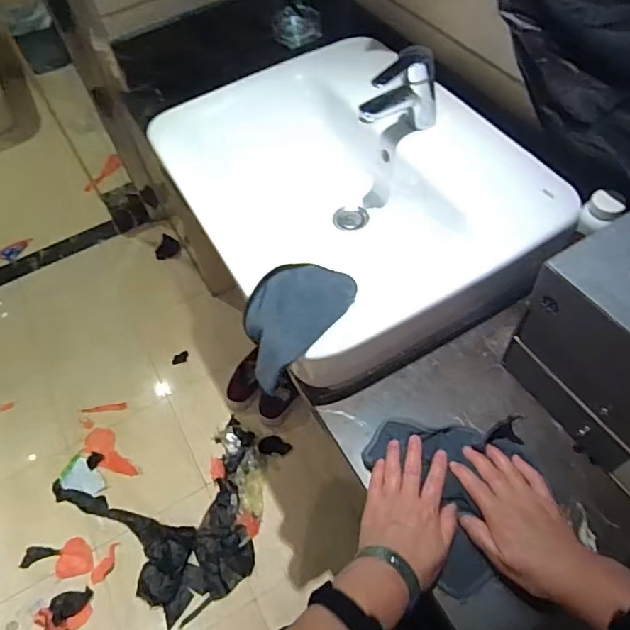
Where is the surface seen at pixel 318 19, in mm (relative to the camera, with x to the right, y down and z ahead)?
(8, -635, 1087)

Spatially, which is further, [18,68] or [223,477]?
[18,68]

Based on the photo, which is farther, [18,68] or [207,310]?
[18,68]

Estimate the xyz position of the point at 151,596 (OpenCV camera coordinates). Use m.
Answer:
(-0.382, 0.656, 1.180)

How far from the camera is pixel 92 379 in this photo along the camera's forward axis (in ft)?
5.001

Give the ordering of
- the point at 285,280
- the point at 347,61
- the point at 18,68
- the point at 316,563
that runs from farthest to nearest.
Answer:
1. the point at 18,68
2. the point at 316,563
3. the point at 347,61
4. the point at 285,280

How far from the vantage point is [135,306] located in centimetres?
171.5

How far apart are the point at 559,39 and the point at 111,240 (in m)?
1.665

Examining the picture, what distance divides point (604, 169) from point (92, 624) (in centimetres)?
135.6

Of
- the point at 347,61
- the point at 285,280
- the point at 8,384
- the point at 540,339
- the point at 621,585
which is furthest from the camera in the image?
the point at 8,384

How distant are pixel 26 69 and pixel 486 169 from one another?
2.504 metres

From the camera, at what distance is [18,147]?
2.435m

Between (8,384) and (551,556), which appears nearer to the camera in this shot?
(551,556)

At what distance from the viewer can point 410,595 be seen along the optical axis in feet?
1.503

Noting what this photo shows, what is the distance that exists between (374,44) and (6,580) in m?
1.453

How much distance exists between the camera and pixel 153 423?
1.431 metres

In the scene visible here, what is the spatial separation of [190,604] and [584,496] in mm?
970

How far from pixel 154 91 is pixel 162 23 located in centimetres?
12.7

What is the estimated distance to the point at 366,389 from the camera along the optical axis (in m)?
0.643

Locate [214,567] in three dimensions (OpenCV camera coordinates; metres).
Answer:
(-0.239, 0.603, 1.205)

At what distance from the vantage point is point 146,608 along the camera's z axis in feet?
3.834

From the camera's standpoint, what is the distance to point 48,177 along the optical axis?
2308 mm

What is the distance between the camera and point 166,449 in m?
1.391
